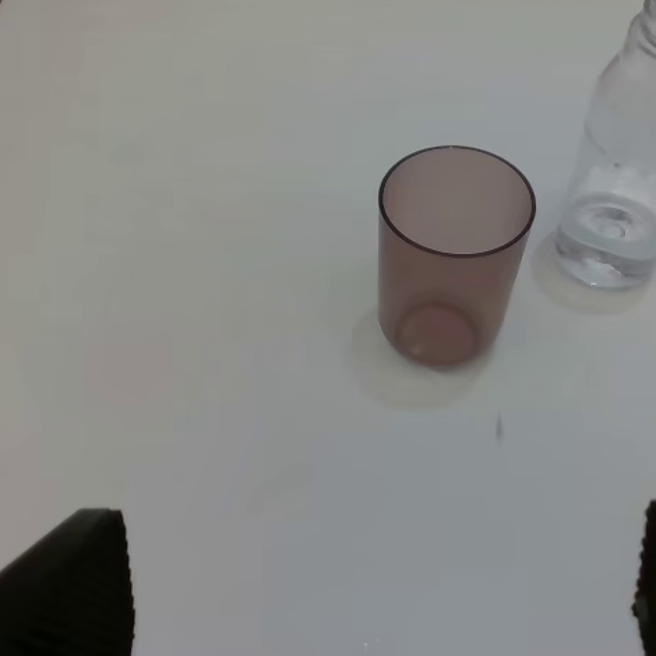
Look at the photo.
**Which side of the pinkish-brown cup, right or left in the camera view, faces away from the bottle at [642, 140]? Answer in JSON.**
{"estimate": "left"}

**Sliding the pinkish-brown cup straight sideways out of the frame, which way is the longer trip, left or right? Answer in JSON.**
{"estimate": "left"}

**Should the camera pan left to bring the bottle at [642, 140] to the centre of the shot? Answer in JSON.**
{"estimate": "no"}

